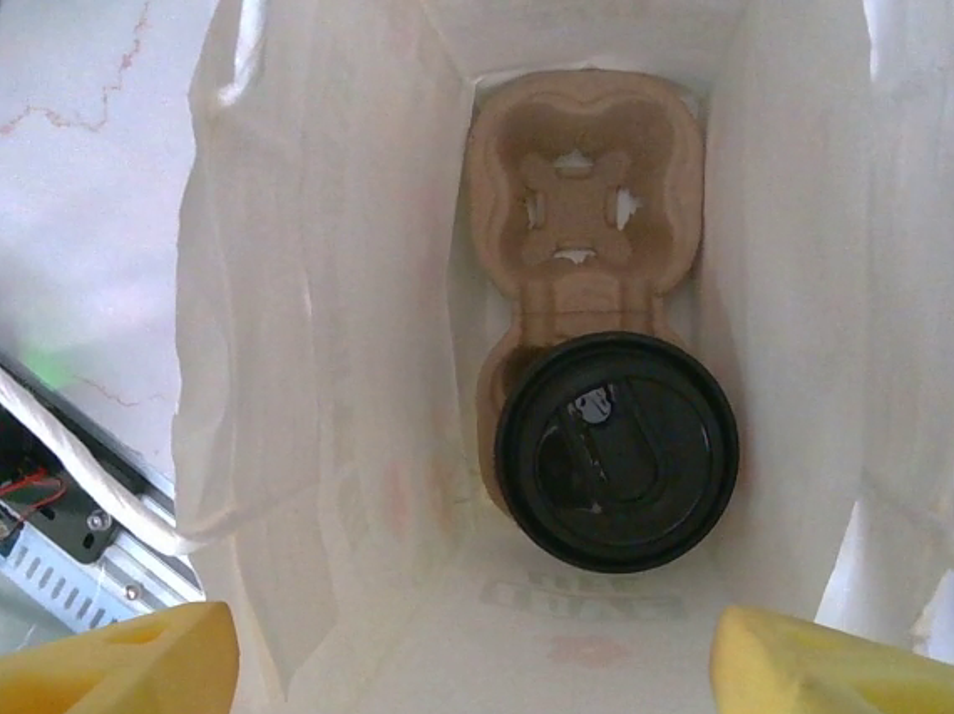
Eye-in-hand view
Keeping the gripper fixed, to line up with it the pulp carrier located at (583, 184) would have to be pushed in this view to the left.
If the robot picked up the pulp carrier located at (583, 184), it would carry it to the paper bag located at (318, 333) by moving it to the left in the frame.
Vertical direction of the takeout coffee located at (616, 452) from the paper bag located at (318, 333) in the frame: down
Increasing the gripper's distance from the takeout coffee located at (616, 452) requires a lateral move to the left.
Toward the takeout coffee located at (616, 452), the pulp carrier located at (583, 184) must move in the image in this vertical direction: down.
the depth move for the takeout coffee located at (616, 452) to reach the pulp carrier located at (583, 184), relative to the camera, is farther
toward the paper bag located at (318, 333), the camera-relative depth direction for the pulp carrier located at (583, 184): closer
